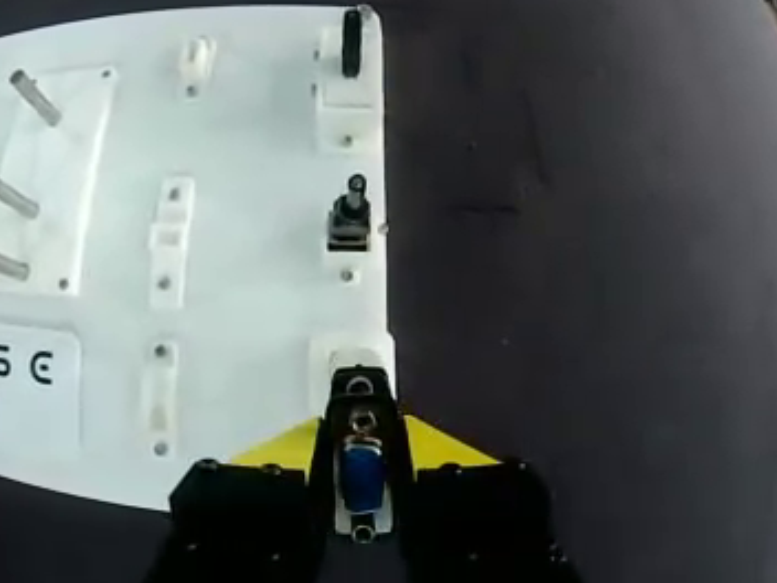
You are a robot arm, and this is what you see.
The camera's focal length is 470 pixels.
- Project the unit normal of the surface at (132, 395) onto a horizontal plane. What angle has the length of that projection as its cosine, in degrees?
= 90
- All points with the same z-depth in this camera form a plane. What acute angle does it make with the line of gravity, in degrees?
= 77
